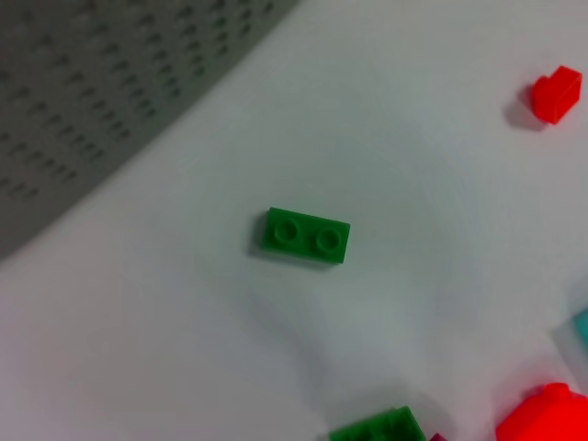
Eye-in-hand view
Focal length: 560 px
**What's the distance to the spot at pixel (572,302) from the camera position in inches?**
8.7 in

**What's the distance to the spot at pixel (201,41) from the camera position in inches?**
6.2 in

**What's the distance to the spot at pixel (324,28) from the camera position in inches?**
8.7 in

**What's the distance to the spot at pixel (343,335) from the camera position in inches?**
8.4 in

**What's the distance to the spot at pixel (278,245) from the camera position in inches?**
8.1 in

**What's the distance to the spot at pixel (13,254) from the camera position in inches?**
7.9 in

**What's the distance to the spot at pixel (322,137) from the camera position in inches?**
8.6 in

